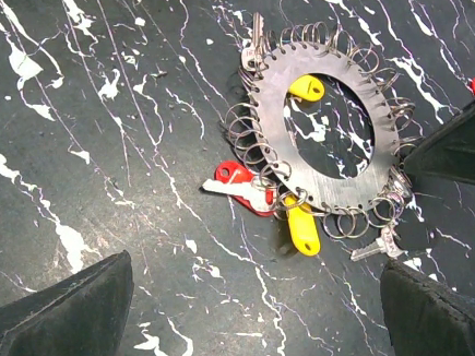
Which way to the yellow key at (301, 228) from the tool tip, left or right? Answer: Right, that's it.
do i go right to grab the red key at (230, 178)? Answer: No
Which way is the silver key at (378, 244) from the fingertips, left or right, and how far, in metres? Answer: Looks like 0.094 m right.
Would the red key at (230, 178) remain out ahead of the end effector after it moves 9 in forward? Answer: No
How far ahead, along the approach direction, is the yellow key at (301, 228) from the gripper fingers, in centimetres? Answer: 9.3 cm ahead.
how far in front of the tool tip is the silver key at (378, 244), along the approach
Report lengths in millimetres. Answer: Around 110 mm to go.
